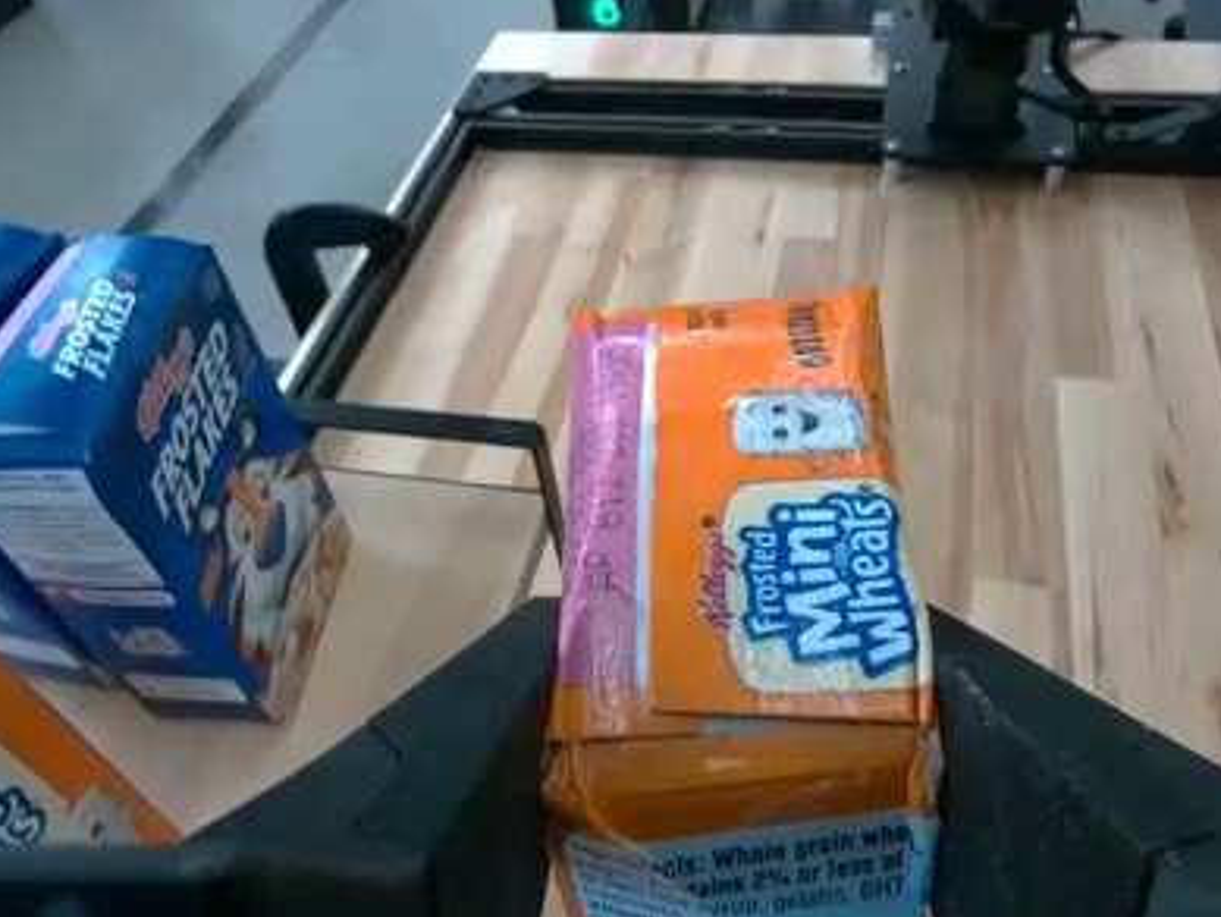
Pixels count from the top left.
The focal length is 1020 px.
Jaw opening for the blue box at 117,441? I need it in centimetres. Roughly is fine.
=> 8
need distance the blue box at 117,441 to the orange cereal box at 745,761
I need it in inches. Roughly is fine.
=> 7
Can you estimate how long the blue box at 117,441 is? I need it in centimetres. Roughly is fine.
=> 12
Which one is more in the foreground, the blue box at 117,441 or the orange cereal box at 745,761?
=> orange cereal box
